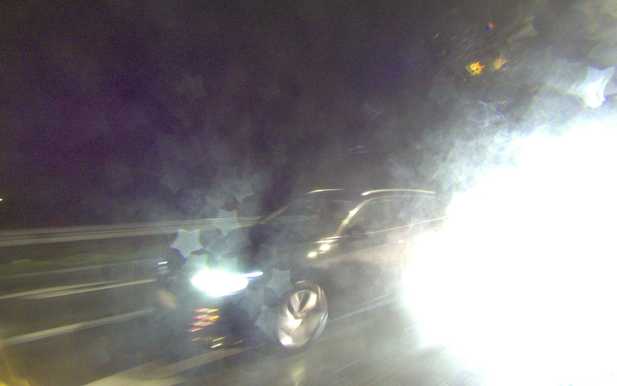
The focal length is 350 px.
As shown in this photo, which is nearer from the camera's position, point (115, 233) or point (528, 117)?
point (115, 233)

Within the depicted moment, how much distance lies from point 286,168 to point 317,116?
3597mm

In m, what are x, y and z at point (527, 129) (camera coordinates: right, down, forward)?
(22.51, -6.30, 36.03)

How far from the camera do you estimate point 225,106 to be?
13.2 meters

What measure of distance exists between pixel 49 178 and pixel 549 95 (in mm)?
38428

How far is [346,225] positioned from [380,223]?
860mm

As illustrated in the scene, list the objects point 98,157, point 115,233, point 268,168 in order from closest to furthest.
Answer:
point 115,233 < point 98,157 < point 268,168

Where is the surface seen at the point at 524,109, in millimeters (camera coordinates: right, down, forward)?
(22202, -8318, 36023)

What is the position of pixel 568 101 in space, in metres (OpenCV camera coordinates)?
(28.75, -9.79, 38.81)

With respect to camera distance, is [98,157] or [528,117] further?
[528,117]

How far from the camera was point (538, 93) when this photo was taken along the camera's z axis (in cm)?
3600

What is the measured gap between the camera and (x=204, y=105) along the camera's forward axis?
1301cm

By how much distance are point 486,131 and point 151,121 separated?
29.8 meters

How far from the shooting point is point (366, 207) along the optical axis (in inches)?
175

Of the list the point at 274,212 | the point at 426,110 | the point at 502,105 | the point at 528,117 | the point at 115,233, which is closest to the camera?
the point at 274,212

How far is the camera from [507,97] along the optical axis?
33.5 metres

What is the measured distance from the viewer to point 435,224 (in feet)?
13.6

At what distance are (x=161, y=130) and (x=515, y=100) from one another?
32566 mm

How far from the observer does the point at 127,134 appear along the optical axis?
41.9 feet

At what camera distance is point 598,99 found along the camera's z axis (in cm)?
5384

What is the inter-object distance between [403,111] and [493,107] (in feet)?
45.0

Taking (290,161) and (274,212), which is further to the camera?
(290,161)

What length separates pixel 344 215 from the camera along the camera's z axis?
12.8ft
